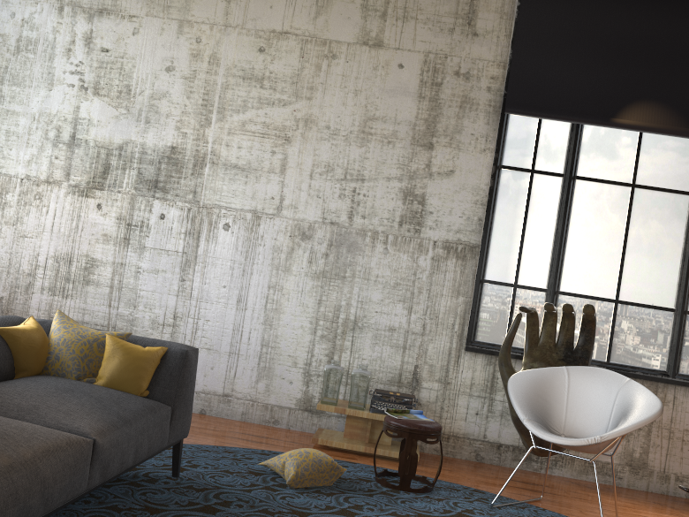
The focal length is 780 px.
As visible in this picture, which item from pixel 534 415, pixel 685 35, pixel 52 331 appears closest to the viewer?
pixel 52 331

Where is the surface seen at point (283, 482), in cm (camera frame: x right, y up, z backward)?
(-40, -146, -512)

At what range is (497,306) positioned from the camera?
6.96 meters

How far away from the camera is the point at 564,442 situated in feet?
16.4

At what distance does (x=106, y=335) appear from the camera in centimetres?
448

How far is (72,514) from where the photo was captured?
12.7ft

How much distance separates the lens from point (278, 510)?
4.49 meters

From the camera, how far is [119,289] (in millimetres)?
7137

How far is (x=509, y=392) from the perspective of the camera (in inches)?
217

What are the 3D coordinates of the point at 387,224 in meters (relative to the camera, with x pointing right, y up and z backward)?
(0.38, 0.31, -6.97)

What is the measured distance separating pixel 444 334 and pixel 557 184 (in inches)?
66.1

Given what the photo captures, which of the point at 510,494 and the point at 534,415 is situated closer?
the point at 534,415

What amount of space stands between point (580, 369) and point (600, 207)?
1846 mm

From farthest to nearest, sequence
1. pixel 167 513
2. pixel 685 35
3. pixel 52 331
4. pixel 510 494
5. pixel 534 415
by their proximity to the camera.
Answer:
pixel 685 35, pixel 510 494, pixel 534 415, pixel 52 331, pixel 167 513

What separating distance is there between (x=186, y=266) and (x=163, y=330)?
0.62m

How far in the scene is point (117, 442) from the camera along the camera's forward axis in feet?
12.1

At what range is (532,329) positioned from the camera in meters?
6.44

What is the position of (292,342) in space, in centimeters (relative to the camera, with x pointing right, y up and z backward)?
(-46, -75, -699)

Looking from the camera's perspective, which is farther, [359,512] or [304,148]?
[304,148]

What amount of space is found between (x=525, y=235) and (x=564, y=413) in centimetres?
188

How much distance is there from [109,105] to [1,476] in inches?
200

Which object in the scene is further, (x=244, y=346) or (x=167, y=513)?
(x=244, y=346)

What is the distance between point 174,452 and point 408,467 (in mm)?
1836
